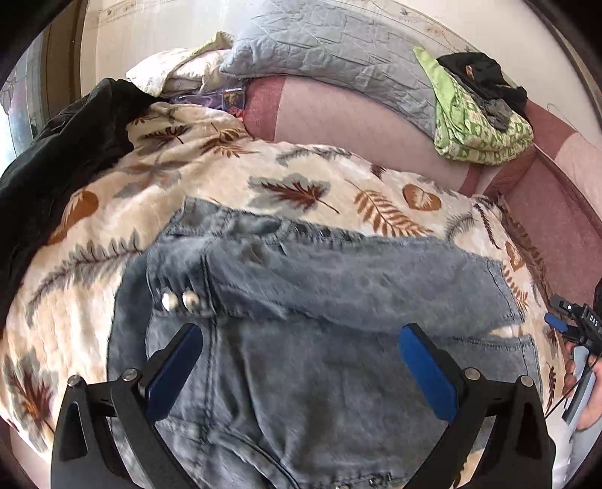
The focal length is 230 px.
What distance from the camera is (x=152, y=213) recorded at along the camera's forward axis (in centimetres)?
25.5

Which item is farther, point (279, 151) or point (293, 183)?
point (279, 151)

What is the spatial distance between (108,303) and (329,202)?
35.4 cm

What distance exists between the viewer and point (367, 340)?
0.713ft

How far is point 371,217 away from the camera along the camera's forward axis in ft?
1.25

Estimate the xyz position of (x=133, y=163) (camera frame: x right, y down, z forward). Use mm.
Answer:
(-290, -165, 299)

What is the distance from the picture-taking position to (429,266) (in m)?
0.30

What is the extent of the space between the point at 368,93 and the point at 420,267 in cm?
47.2

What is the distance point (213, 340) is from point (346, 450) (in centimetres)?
14.7

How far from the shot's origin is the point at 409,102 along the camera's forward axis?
448 millimetres

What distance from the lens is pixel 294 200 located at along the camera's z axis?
1.190 feet

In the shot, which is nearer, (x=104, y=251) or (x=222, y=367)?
(x=222, y=367)

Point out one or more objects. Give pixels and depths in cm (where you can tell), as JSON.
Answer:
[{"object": "black garment", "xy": [56, 158]}, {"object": "grey pillow", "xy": [338, 56]}, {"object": "leaf-patterned blanket", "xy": [210, 180], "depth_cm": 35.3}, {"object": "green patterned quilt", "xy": [478, 124]}]

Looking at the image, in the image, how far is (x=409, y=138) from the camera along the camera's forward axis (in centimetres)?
52.5

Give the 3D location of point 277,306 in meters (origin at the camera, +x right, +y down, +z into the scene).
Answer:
(-0.020, 0.042, 0.202)

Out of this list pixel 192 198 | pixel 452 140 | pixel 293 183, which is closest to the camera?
pixel 192 198

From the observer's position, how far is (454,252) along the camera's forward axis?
1.083 ft

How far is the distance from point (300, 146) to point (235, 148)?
0.15 m
